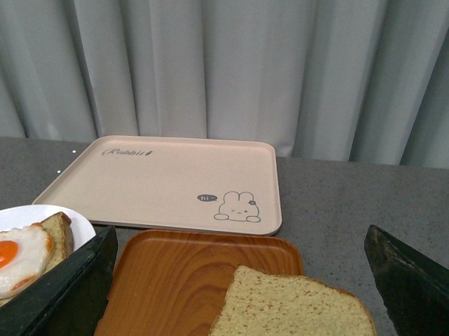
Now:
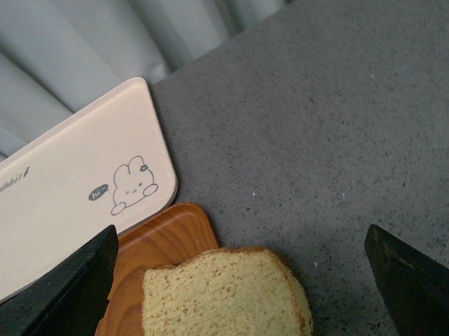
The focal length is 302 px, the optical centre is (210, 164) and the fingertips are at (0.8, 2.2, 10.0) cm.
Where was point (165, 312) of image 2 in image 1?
[250, 299]
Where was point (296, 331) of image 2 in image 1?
out of view
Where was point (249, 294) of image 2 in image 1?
[333, 319]
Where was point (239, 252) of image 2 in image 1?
[332, 289]
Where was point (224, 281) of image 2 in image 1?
[313, 301]
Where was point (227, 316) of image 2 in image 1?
[309, 325]
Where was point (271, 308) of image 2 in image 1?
out of view
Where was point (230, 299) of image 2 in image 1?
[315, 315]
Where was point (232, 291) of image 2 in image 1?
[318, 310]
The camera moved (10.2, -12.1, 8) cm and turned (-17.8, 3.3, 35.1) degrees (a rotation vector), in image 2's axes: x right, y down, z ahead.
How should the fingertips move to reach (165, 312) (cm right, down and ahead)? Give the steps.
Same point in image 1: (250, 299)
Lens distortion: small
With the camera's turn undone = (250, 299) rotated by (17.8, -3.3, -35.1) degrees = (269, 164)
Shift in y = 164 - 312 = -148 px
Pixels from centre = 164 - 164 = 0 px
Depth = (focal length × move down - pixels from centre × move ahead) / shift = (302 × (-12.1) - 0 × 8) / (-148) = (-3654.2 - 0) / (-148) = -3654.2 / (-148) = 24.7 cm
Right of the camera ≈ -3.8 cm
Down from the camera ≈ 12.2 cm
Offset = (right, down, depth) - fingertips = (-3.8, 12.2, 24.7) - (0.8, 2.2, 10.0) = (-4.6, 10.0, 14.7) cm
If I closed now, would that point be between the fingertips? no
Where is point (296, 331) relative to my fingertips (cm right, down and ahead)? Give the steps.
Same point in image 1: out of view, so can't triangulate
Depth by eye ≈ 18.8 cm
Right of the camera = (x - centre x) × depth / focal length = (296 - 210) × 18.8 / 302 = 5.4 cm
Down from the camera = (y - centre y) × depth / focal length = (331 - 164) × 18.8 / 302 = 10.4 cm
Offset = (right, down, depth) - fingertips = (5.4, 10.4, 18.8) - (0.8, 2.2, 10.0) = (4.6, 8.2, 8.8) cm
If I closed now, would that point be between the fingertips? no
